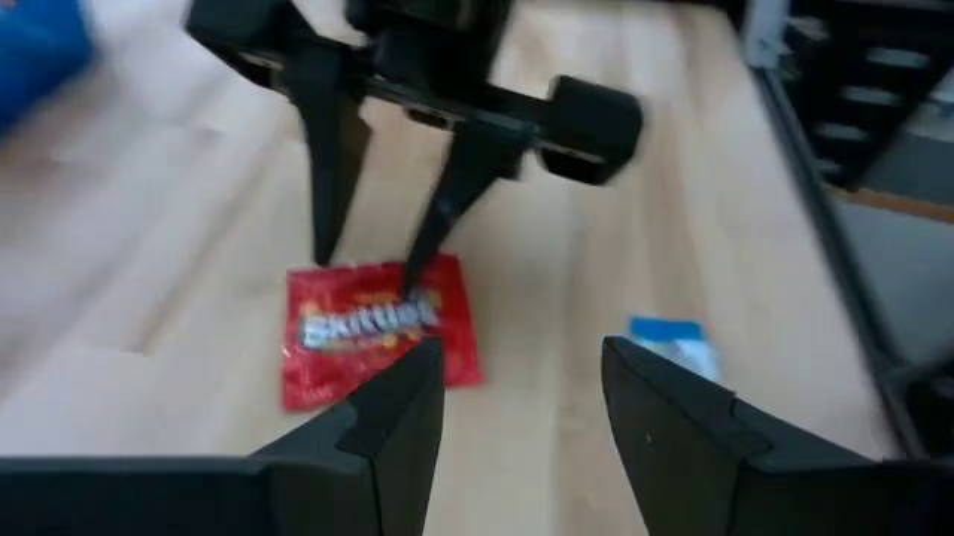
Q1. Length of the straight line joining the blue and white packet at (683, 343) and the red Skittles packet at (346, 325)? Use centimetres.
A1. 14.8

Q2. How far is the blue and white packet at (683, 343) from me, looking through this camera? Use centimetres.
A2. 20.3

